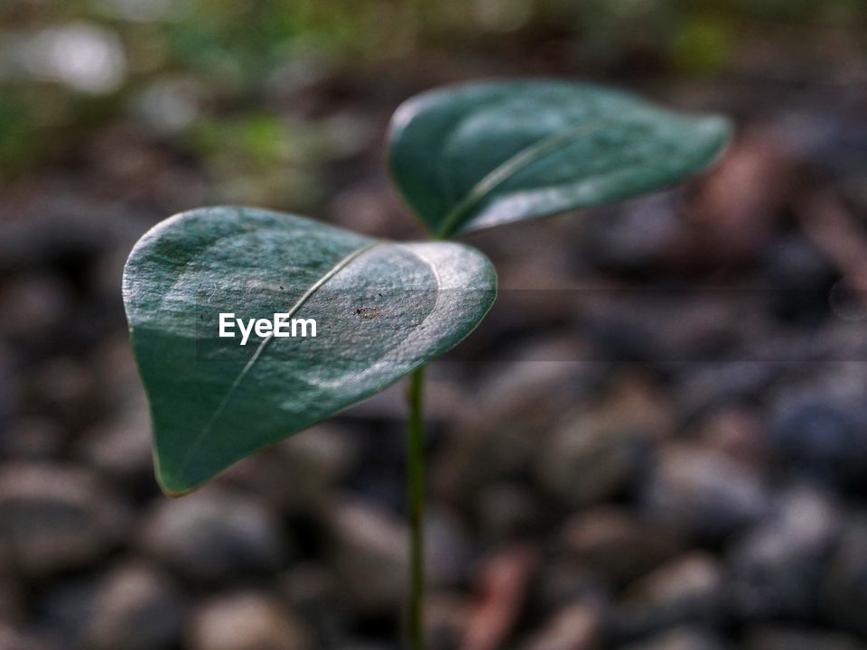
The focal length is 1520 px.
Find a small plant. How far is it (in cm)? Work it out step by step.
Location: (374, 275)
Endpoints: (153, 414), (721, 118)
Apparent span = sqrt((721 - 153)^2 + (414 - 118)^2) = 640 px
Real span: about 6.3 cm
Depth = focal length * real span / apparent span = 1520 * 6.3 / 640 = 15.0 cm
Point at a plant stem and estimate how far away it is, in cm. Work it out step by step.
Location: (417, 514)
Endpoints: (414, 648), (419, 368)
Apparent span = sqrt((419 - 414)^2 + (648 - 368)^2) = 280 px
Real span: about 3.1 cm
Depth = focal length * real span / apparent span = 1520 * 3.1 / 280 = 16.8 cm
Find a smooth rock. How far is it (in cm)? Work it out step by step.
Location: (215, 534)
Endpoints: (141, 529), (285, 540)
Apparent span = sqrt((285 - 141)^2 + (540 - 529)^2) = 144 px
Real span: about 2.2 cm
Depth = focal length * real span / apparent span = 1520 * 2.2 / 144 = 23.2 cm
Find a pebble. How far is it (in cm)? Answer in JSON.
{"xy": [50, 515], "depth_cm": 24.0}
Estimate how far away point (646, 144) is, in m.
0.18
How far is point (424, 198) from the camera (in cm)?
17.8
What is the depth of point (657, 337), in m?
0.28
